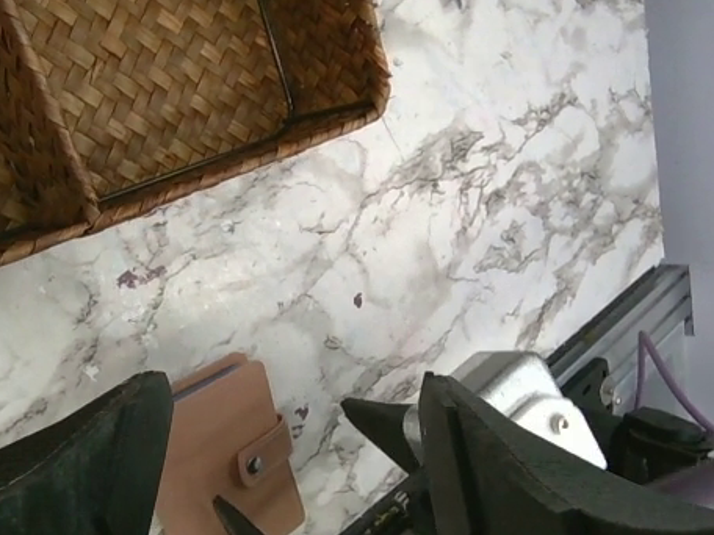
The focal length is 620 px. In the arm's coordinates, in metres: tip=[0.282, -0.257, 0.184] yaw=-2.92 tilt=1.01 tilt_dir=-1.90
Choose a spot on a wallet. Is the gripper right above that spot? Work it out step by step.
Wallet: at (230, 440)
Spot straight below the gripper: (67, 332)
Gap right in the picture: about 0.077 m
Gap up in the picture: about -0.060 m
Picture right, in the arm's axes = (cos(yaw), sin(yaw)) = (cos(-2.92), sin(-2.92)) = (-0.976, -0.220)
Picture up, in the arm's axes = (-sin(yaw), cos(yaw)) = (0.220, -0.976)
Move = gap right * picture right + gap up * picture up = 0.077 * (-0.976, -0.220) + (-0.060) * (0.220, -0.976) = (-0.088, 0.042) m
Target = tip + move = (0.282, -0.257) + (-0.088, 0.042) = (0.194, -0.215) m
Length of the move = sqrt((-0.088)^2 + 0.042^2) = 0.098 m
Lined up (within 0.02 m)? 0.098 >= 0.02, so no
